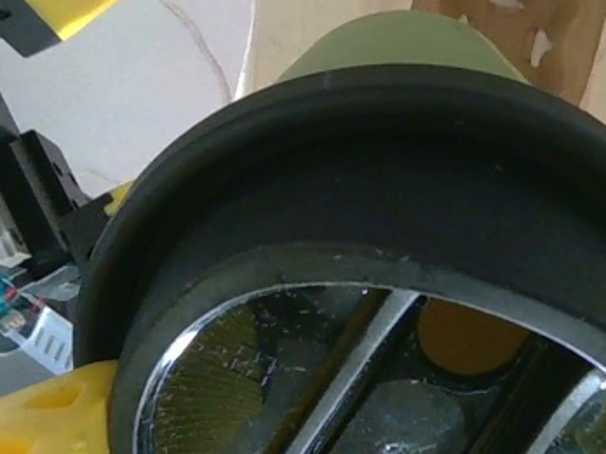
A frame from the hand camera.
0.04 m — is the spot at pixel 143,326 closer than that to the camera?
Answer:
nope
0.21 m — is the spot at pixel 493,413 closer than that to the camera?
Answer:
yep
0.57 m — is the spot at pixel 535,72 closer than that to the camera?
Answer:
yep
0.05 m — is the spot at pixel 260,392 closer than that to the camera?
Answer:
nope
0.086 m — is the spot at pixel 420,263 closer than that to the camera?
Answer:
yep
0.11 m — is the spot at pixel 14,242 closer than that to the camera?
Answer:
nope
